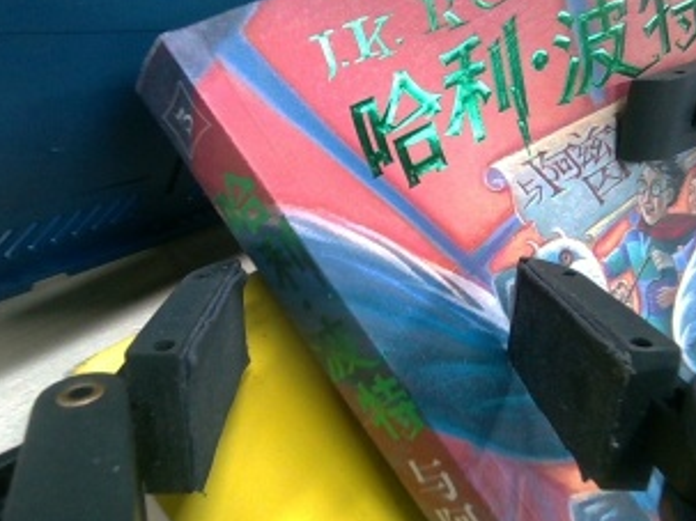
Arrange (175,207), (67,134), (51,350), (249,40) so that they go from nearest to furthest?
(249,40) < (67,134) < (51,350) < (175,207)

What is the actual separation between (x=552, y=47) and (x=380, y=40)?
5.0 cm

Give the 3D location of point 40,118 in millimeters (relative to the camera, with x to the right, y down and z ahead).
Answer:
(-69, -32, 108)

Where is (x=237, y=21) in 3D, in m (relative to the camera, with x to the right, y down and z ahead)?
(-0.020, -0.043, 0.089)

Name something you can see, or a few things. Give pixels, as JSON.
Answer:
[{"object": "yellow book", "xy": [304, 446]}]

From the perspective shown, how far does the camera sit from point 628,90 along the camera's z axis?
13.8 cm

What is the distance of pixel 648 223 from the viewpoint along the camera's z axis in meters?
0.163

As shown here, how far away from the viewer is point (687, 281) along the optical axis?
175mm

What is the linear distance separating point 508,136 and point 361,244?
51mm

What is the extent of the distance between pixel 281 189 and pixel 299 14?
0.111ft

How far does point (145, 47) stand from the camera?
114 millimetres

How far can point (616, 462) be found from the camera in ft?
0.225

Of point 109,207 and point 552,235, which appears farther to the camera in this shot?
point 109,207

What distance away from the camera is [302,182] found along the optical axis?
9.1 centimetres

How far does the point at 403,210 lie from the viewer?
99 mm

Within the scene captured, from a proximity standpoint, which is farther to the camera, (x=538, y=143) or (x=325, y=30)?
(x=538, y=143)

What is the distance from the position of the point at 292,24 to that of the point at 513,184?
0.063 meters

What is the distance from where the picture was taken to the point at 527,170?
0.124 m
